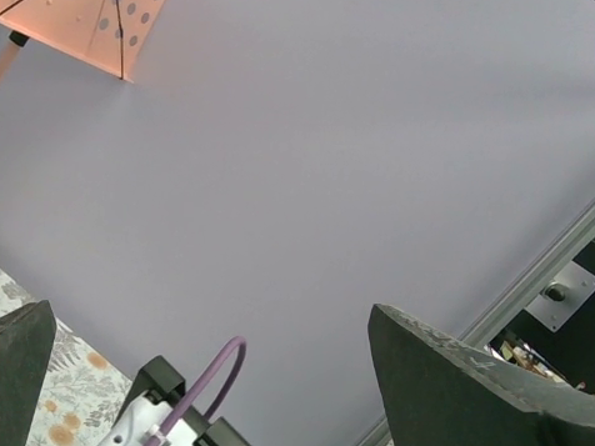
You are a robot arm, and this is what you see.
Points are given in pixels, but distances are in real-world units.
* **distance between the point at x=140, y=151 and the point at x=73, y=305:** 0.327 metres
* **the point at x=121, y=149 camera depth:** 0.943 metres
* **the point at x=31, y=276–the point at x=220, y=302 distance:** 0.384 metres
* **the point at x=564, y=26 distance from lens:** 0.848 metres
* **range to the point at x=220, y=302:** 0.950 metres
* **depth reading for the point at x=96, y=83:** 0.936 metres
* **depth reading for the point at x=140, y=151:** 0.939 metres
